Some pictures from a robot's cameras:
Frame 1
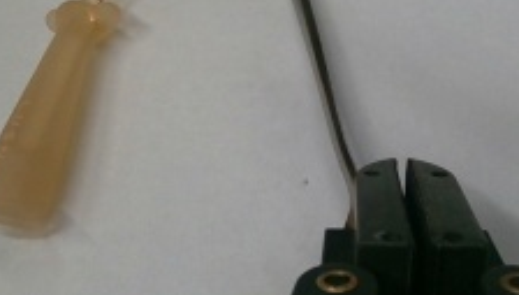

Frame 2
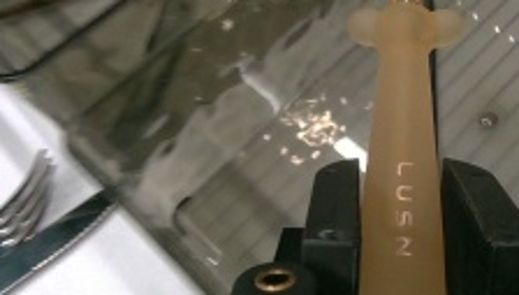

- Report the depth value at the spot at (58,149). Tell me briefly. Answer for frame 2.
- Maybe 25.6 centimetres.
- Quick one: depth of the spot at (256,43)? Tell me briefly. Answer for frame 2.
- The depth is 25.2 centimetres.
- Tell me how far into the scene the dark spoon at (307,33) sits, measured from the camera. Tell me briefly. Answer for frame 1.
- It's roughly 16.0 centimetres from the lens.
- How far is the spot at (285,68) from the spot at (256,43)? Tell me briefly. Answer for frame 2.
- ~2.1 centimetres
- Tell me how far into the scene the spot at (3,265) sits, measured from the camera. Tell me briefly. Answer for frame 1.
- I'd say 15.4 centimetres.
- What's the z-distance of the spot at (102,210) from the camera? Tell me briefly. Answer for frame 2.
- The depth is 23.2 centimetres.
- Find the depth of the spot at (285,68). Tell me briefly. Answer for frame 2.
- About 24.5 centimetres.
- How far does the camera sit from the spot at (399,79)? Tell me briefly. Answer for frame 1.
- Close to 14.3 centimetres.
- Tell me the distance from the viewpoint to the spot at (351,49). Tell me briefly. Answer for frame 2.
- The camera is 24.3 centimetres from the spot at (351,49).
